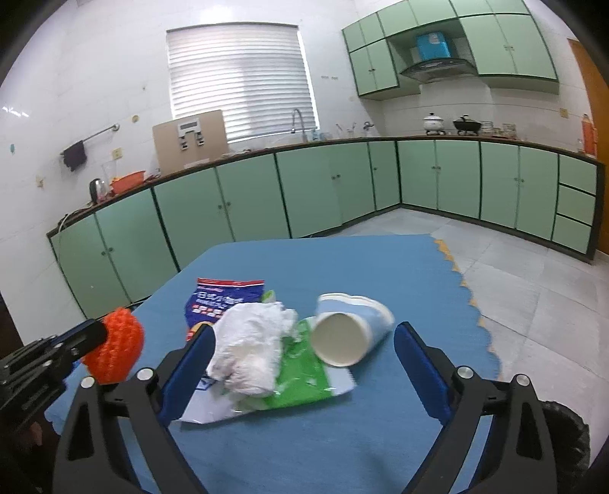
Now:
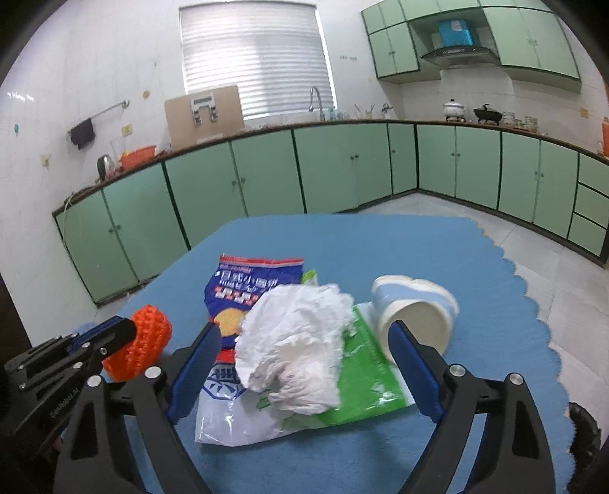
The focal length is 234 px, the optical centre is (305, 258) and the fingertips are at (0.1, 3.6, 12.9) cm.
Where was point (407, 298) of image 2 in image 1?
[332, 311]
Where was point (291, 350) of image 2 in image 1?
[241, 349]
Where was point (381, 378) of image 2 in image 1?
[315, 374]
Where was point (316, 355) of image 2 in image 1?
[260, 353]
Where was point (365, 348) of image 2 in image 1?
[306, 351]
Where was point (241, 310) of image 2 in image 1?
[212, 322]
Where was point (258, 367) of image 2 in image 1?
[217, 361]
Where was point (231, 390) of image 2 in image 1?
[203, 383]
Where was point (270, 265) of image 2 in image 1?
[238, 286]
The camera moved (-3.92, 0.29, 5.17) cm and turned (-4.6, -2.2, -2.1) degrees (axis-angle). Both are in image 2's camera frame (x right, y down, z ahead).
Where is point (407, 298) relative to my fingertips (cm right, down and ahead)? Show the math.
Same point in image 1: (332, 311)
Lens distortion: too large to triangulate
Depth ≈ 14.3 cm
Right of the camera ≈ 6.7 cm
Down from the camera ≈ 2.6 cm
Offset = (right, down, depth) - fingertips = (6.7, 2.6, 14.3) - (0.1, 3.6, 12.9) = (6.6, -1.0, 1.4) cm
Would closing now pinch that exact spot? no
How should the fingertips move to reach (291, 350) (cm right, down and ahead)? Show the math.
Same point in image 1: (241, 349)
Lens distortion: too large to triangulate
Depth ≈ 13.1 cm
Right of the camera ≈ -0.8 cm
Down from the camera ≈ 5.4 cm
Offset = (right, down, depth) - fingertips = (-0.8, 5.4, 13.1) - (0.1, 3.6, 12.9) = (-0.9, 1.8, 0.2) cm
Would closing now pinch that exact spot? maybe
